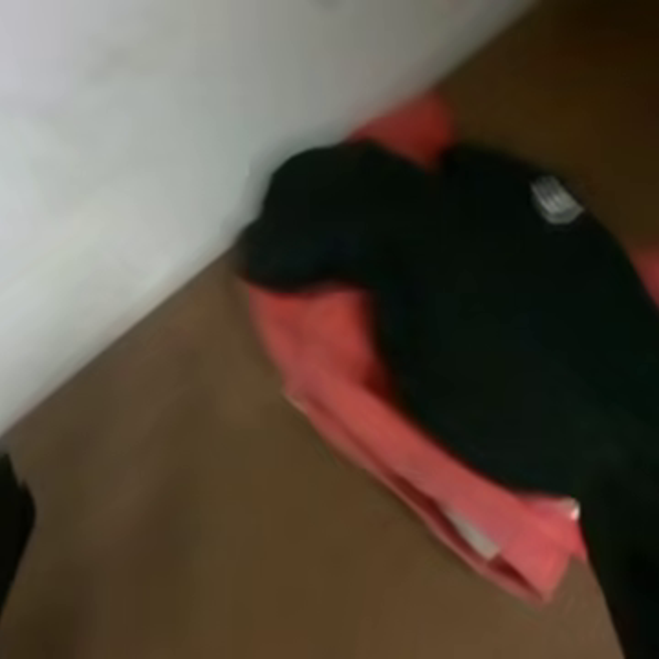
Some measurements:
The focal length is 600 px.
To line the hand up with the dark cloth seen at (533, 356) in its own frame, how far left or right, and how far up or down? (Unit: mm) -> 123 mm to the right; 75 mm down
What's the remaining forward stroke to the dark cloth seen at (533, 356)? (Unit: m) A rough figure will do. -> roughly 0.21 m
